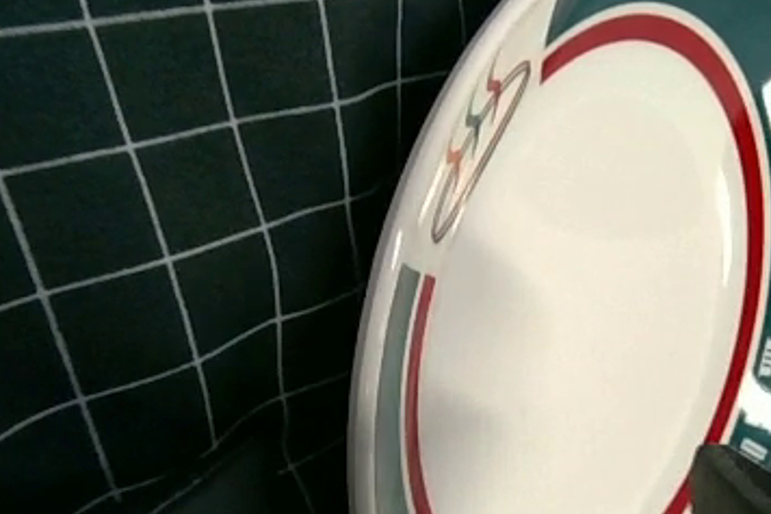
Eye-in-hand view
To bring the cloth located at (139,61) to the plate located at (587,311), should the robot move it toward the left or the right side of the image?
right
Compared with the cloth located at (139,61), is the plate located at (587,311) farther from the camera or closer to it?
farther
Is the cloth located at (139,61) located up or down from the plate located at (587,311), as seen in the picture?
up
